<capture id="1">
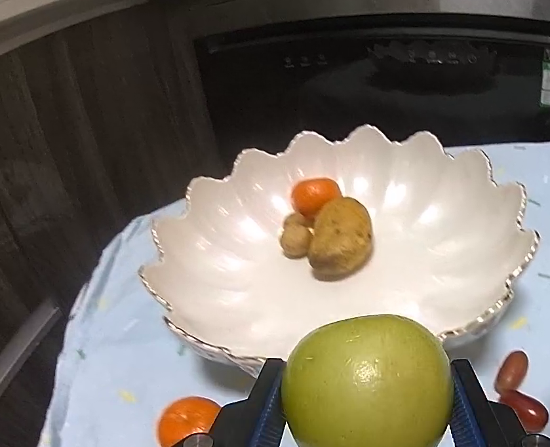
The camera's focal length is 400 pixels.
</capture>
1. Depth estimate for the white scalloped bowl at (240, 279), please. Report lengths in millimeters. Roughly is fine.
Seen from the camera, the white scalloped bowl at (240, 279) lies at a depth of 333 millimetres.
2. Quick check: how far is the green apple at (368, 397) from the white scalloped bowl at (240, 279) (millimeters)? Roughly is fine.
Measured in 3D, the distance from the green apple at (368, 397) to the white scalloped bowl at (240, 279) is 255 millimetres.
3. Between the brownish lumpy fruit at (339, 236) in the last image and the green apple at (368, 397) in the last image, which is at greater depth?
Between the green apple at (368, 397) in the last image and the brownish lumpy fruit at (339, 236) in the last image, the one that lies farther from the camera is the brownish lumpy fruit.
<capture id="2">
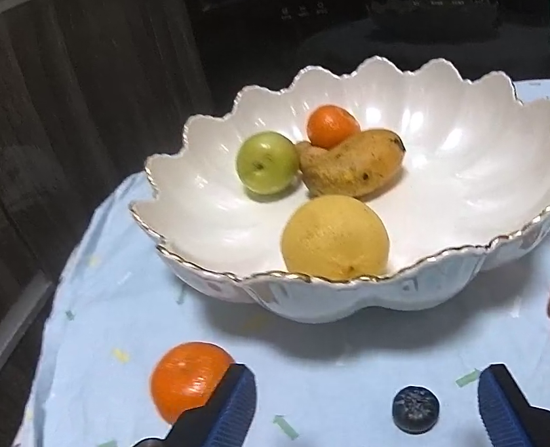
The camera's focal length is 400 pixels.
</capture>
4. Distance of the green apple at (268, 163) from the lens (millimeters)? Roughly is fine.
Relative to the camera, the green apple at (268, 163) sits at a depth of 294 millimetres.
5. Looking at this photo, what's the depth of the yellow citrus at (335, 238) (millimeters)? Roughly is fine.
From the lens, the yellow citrus at (335, 238) is about 183 millimetres away.
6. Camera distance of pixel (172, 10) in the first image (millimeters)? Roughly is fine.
Pixel (172, 10) in the first image appears at a camera distance of 613 millimetres.
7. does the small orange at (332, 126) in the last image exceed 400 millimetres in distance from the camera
no
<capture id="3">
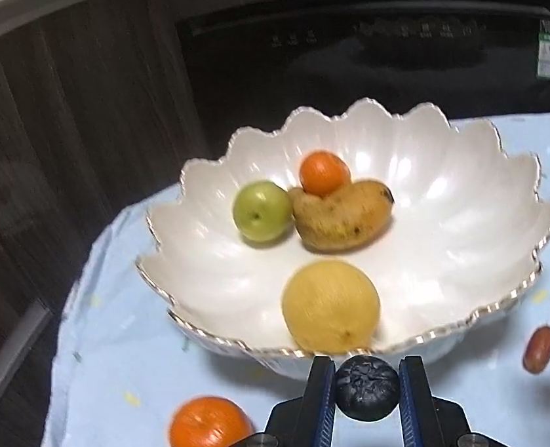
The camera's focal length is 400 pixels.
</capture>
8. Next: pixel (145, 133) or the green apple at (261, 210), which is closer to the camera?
Between the green apple at (261, 210) and pixel (145, 133), the nearer to the camera turns out to be the green apple at (261, 210).
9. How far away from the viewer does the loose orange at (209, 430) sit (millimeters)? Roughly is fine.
The loose orange at (209, 430) appears at a camera distance of 181 millimetres.
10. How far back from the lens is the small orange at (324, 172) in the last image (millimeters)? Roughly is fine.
The distance between the lens and the small orange at (324, 172) in the last image is 335 millimetres.
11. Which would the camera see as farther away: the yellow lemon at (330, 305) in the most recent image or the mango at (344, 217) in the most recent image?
Of the yellow lemon at (330, 305) in the most recent image and the mango at (344, 217) in the most recent image, the one sitting further away is the mango.
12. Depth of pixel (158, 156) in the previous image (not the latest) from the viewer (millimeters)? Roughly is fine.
In camera coordinates, pixel (158, 156) in the previous image (not the latest) has a depth of 289 millimetres.
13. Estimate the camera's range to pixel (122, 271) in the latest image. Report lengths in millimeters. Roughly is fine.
In camera coordinates, pixel (122, 271) in the latest image has a depth of 355 millimetres.
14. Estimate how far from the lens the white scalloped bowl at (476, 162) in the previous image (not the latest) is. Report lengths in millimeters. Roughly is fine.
Relative to the camera, the white scalloped bowl at (476, 162) in the previous image (not the latest) sits at a depth of 277 millimetres.
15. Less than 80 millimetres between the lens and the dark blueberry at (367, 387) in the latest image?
no
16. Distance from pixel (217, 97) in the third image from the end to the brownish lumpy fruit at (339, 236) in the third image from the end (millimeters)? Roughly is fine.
As the crow flies, the brownish lumpy fruit at (339, 236) in the third image from the end to pixel (217, 97) in the third image from the end is 465 millimetres.
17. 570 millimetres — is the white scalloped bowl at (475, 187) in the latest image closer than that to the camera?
yes
